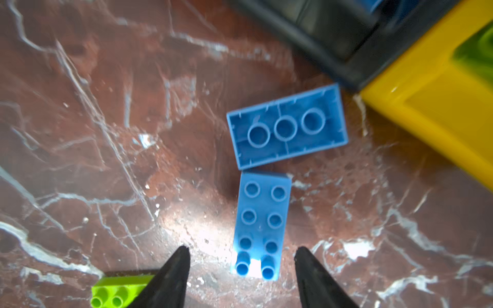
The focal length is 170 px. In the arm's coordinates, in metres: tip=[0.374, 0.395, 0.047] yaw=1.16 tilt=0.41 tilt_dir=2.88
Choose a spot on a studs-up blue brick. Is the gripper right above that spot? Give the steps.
Studs-up blue brick: at (262, 224)
Spot straight below the gripper: (243, 239)
Offset right in the image: about 0.012 m
Offset up in the image: about 0.008 m
Image right, in the arm's axes = (cos(yaw), sin(yaw)) = (cos(1.16), sin(1.16)) = (0.399, 0.917)
Image up, in the arm's axes = (-sin(yaw), cos(yaw)) = (-0.917, 0.399)
Move = offset right * image right + offset up * image up = 0.012 * (0.399, 0.917) + 0.008 * (-0.917, 0.399) = (-0.003, 0.014) m
Goal = tip + move = (0.374, 0.395) + (-0.003, 0.014) = (0.371, 0.409) m
Length of the move = sqrt((-0.003)^2 + 0.014^2) = 0.014 m
Lined up (within 0.02 m)? 0.014 < 0.02, so yes
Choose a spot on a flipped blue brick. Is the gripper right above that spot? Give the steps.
Flipped blue brick: at (287, 125)
Spot straight below the gripper: (243, 239)
Offset right in the image: about 0.025 m
Offset up in the image: about 0.067 m
Image right, in the arm's axes = (cos(yaw), sin(yaw)) = (cos(1.16), sin(1.16)) = (0.399, 0.917)
Image up, in the arm's axes = (-sin(yaw), cos(yaw)) = (-0.917, 0.399)
Move = offset right * image right + offset up * image up = 0.025 * (0.399, 0.917) + 0.067 * (-0.917, 0.399) = (-0.051, 0.050) m
Goal = tip + move = (0.374, 0.395) + (-0.051, 0.050) = (0.323, 0.445) m
Length of the move = sqrt((-0.051)^2 + 0.050^2) = 0.071 m
Lined up (within 0.02 m)? 0.071 >= 0.02, so no
